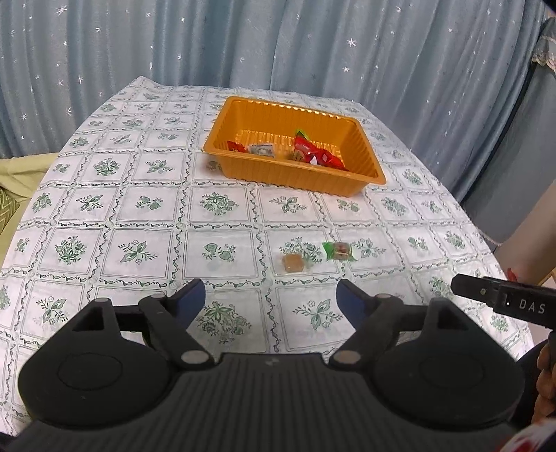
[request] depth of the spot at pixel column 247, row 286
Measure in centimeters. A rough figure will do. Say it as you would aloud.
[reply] Twenty-eight centimetres.
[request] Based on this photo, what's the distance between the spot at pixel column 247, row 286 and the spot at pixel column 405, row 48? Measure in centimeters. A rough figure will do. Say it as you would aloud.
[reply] One hundred two centimetres.
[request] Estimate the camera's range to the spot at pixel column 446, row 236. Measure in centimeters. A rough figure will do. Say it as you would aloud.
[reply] Thirty-nine centimetres.
